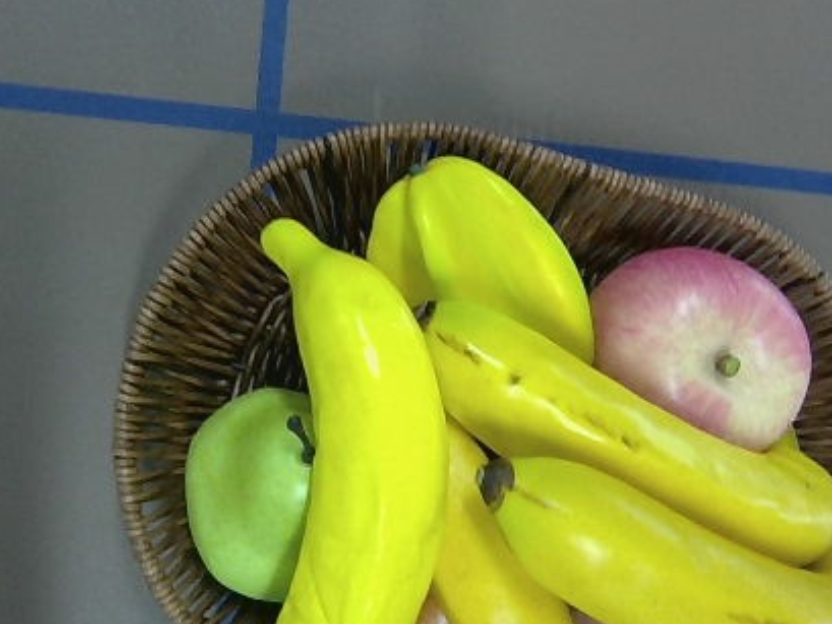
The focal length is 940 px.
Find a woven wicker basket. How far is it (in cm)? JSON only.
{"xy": [214, 326], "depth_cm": 36.9}
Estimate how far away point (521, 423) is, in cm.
29.8
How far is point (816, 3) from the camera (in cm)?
42.3
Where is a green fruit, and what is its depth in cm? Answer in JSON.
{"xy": [249, 454], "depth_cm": 31.4}
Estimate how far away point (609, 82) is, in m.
0.410
